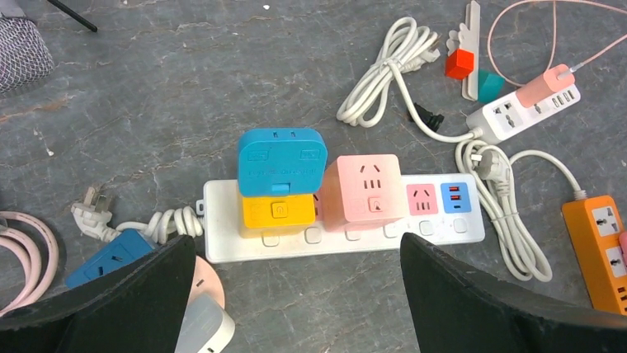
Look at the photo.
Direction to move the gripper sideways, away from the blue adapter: right.
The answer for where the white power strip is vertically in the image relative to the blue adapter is down.
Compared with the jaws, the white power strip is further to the left in the image.
